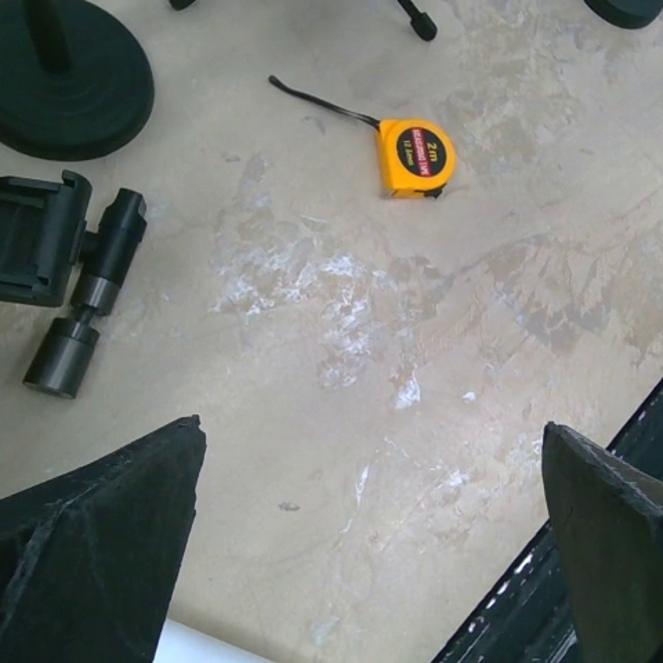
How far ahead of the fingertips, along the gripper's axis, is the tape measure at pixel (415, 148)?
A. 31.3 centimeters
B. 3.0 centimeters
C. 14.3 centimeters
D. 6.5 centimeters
A.

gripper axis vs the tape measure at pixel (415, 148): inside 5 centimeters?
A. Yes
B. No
B.

